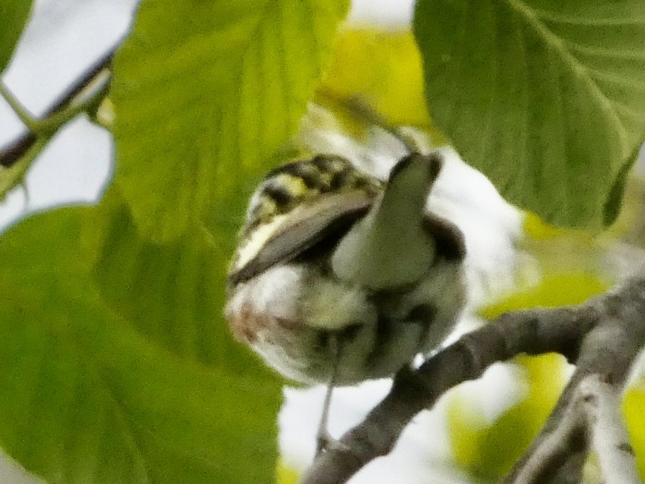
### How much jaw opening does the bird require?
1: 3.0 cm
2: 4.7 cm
2

